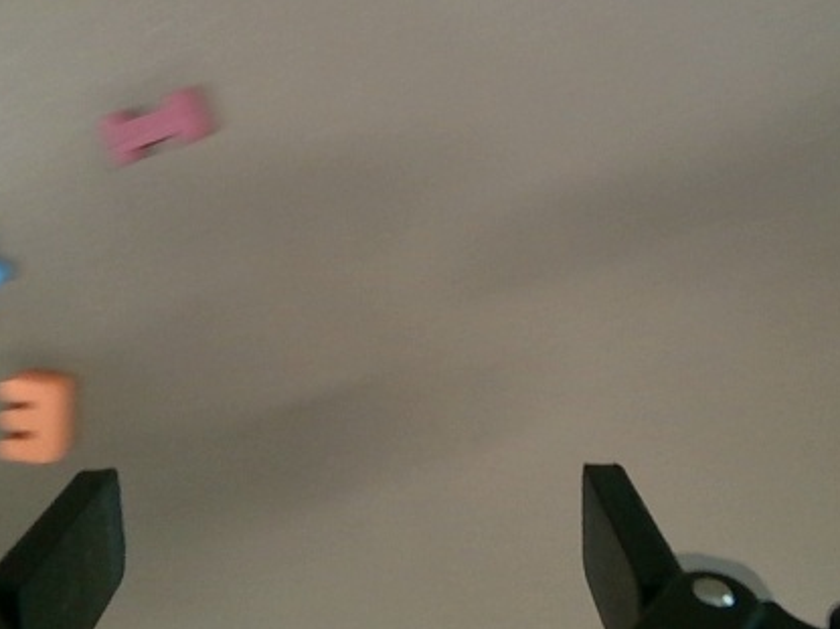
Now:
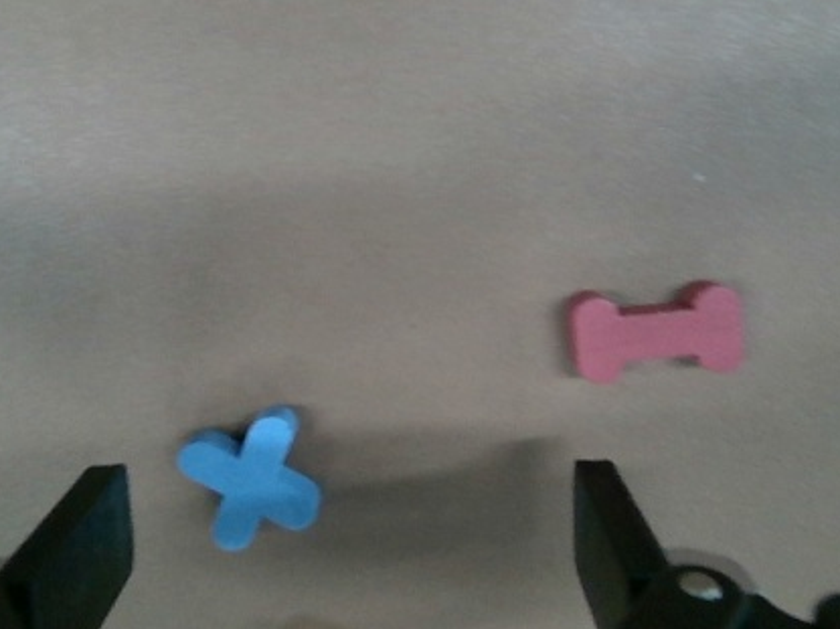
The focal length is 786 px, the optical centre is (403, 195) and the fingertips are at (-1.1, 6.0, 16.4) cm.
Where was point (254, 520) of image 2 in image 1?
out of view
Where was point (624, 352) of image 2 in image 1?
[128, 144]
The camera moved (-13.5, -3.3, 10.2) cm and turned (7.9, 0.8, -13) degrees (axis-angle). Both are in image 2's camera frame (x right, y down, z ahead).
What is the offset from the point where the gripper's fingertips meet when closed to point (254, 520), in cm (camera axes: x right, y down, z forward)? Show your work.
Match in image 1: out of view, so can't triangulate
Depth by eye ≈ 15.9 cm
Right of the camera = (x − centre x) × depth / focal length = (254 − 403) × 15.9 / 786 = -3.0 cm
Down from the camera = (y − centre y) × depth / focal length = (520 − 195) × 15.9 / 786 = 6.6 cm
From the fingertips = (right, down, depth) − fingertips = (-3.0, 6.6, 15.9) − (-1.1, 6.0, 16.4) = (-1.9, 0.6, -0.5) cm
Is that point where the fingertips would close? yes
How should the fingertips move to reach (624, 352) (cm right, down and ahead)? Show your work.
Match in image 1: (128, 144)
Lens distortion: small
With the camera's turn undone = (128, 144) rotated by (-7.9, -0.8, 13) degrees = (123, 190)
Shift in x = 123 − 624 = -501 px
Pixels from centre = 123 − 403 = -280 px
Depth = (focal length × move right − pixels from centre × move ahead) / shift = (786 × (-13.5) − (-280) × 10.2) / (-501) = (-10611 − (-2856)) / (-501) = -7755 / (-501) = 15.5 cm
Right of the camera = (x − centre x) × depth / focal length = (624 − 403) × 15.5 / 786 = 4.4 cm
Down from the camera = (y − centre y) × depth / focal length = (352 − 195) × 15.5 / 786 = 3.1 cm
From the fingertips = (right, down, depth) − fingertips = (4.4, 3.1, 15.5) − (-1.1, 6.0, 16.4) = (5.5, -2.9, -0.9) cm
Is that point where the fingertips would close? no
